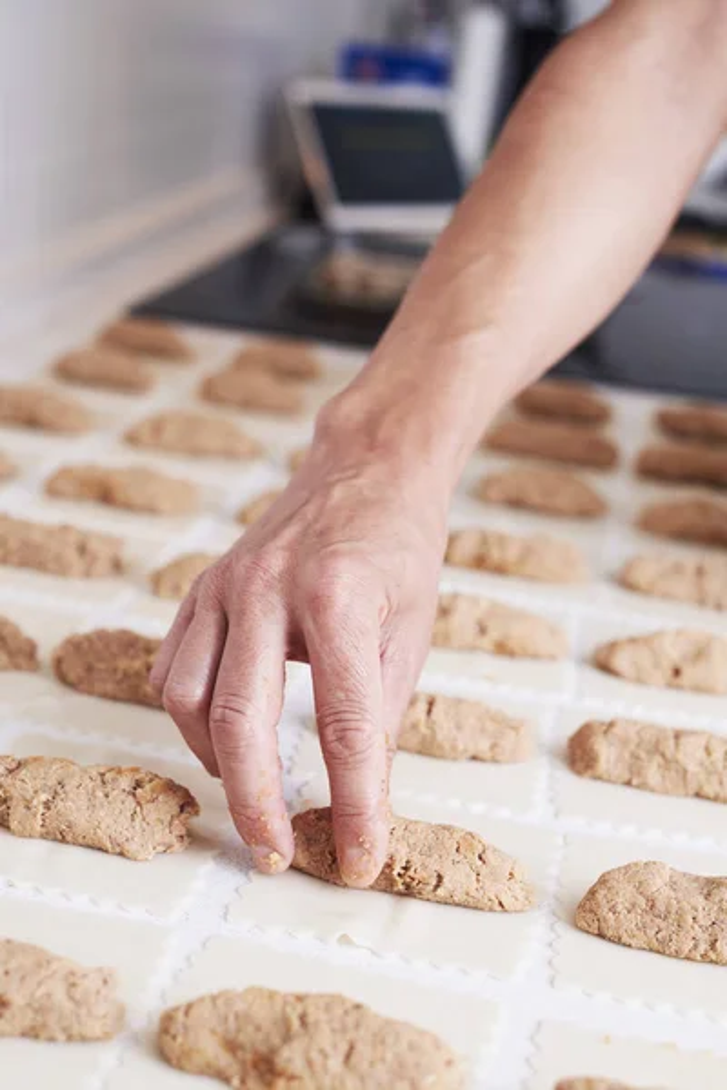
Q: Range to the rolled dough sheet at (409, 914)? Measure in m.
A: Approx. 0.715 m.
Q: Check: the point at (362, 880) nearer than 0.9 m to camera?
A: Yes.
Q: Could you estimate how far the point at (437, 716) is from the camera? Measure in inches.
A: Approx. 32.1 in.
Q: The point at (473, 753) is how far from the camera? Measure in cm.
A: Approx. 81.0 cm.
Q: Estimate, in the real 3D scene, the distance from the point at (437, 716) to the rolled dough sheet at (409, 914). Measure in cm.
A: Approx. 11.9 cm.
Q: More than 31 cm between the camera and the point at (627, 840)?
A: Yes.
